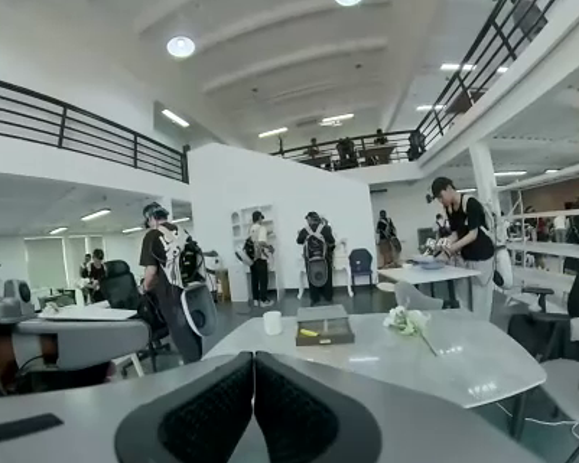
Depth order question: does the spot at [159, 359] come after the spot at [225, 77] going away from the camera?
Nope
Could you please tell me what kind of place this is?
A large indoor workspace with an upper level
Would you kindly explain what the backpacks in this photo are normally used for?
They are normally used for carrying things on a person's back.
Which has the larger distance to the camera, the point seen at [309, 332] or the spot at [127, 147]? Use a full sentence.
Comparing how far the point seen at [309, 332] and the spot at [127, 147] are from the camera, the farther is the spot at [127, 147].
Give me the depth of the spot at [309, 264]. Roughly is fine. Use a full sentence.
The range from the camera to the spot at [309, 264] is 363cm.
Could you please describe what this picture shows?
Several people wearing backpack-like gear stand around a bright room with tables and chairs, while a white flower and a shallow grey box rest on a nearby table in front of a black gripper.
Which is further off, the spot at [156, 361] or the spot at [116, 156]? Use a full sentence.
Between the spot at [156, 361] and the spot at [116, 156], the greater distance from the camera belongs to the spot at [116, 156].
